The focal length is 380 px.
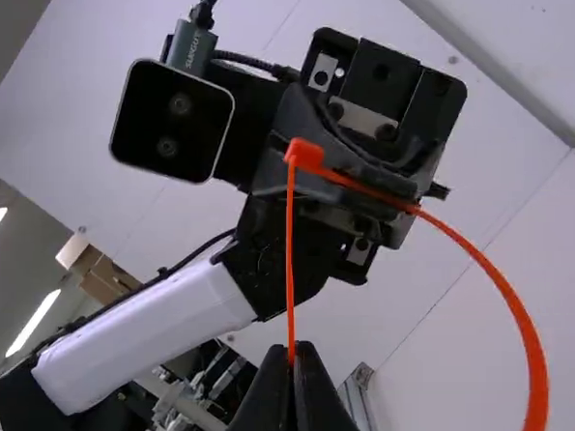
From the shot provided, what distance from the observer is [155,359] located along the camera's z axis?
0.277 meters

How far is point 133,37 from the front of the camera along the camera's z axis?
0.742m

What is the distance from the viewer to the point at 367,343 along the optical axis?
817 mm

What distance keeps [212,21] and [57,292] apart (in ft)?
16.006

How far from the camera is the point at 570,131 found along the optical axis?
745 millimetres

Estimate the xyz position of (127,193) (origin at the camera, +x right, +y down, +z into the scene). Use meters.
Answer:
(-0.332, -0.045, 0.787)

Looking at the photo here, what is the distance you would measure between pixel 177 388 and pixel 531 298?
0.939 metres

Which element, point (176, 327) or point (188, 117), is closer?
point (188, 117)

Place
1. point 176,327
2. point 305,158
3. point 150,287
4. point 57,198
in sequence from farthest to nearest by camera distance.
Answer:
1. point 57,198
2. point 150,287
3. point 176,327
4. point 305,158

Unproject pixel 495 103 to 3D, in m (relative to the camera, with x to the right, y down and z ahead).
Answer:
(0.412, -0.221, 0.746)

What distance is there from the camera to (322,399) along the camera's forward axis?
0.064 meters

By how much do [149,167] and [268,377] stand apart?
0.354ft

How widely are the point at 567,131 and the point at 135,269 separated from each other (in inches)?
36.62

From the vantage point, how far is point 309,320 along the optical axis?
0.815 m

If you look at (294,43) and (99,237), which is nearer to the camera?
(294,43)

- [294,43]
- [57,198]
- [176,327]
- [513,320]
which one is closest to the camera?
[176,327]

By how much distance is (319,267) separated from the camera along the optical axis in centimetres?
18.0

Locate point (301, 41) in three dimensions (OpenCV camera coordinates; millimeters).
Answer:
(26, -336, 737)

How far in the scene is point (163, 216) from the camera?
791 mm

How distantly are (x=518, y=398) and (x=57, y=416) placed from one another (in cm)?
52.5

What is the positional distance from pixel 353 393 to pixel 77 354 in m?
0.633

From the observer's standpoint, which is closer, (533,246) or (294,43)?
(533,246)

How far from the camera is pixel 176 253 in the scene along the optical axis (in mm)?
802
